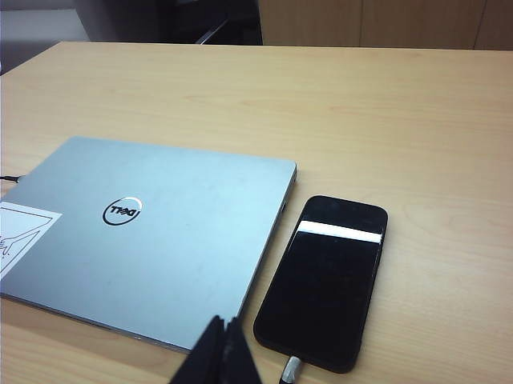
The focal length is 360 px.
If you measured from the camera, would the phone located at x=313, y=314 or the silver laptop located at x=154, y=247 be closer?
the phone

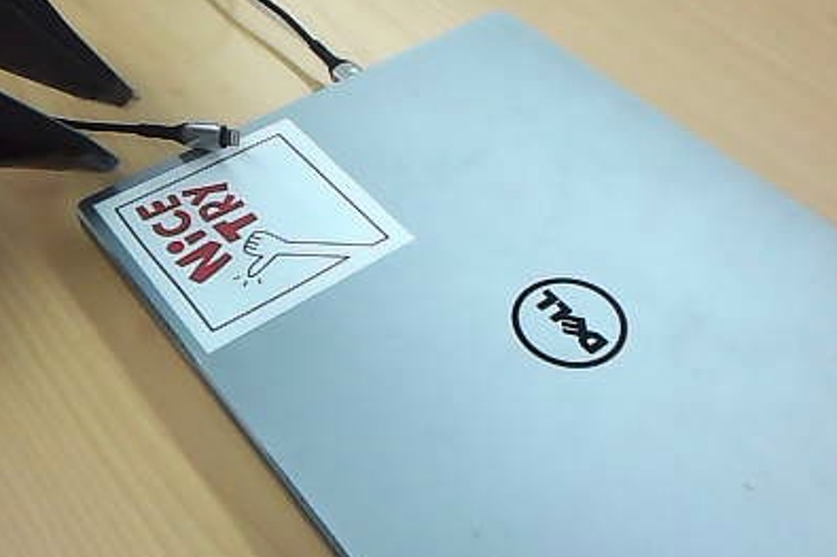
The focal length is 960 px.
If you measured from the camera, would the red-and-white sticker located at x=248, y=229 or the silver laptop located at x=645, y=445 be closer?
the silver laptop

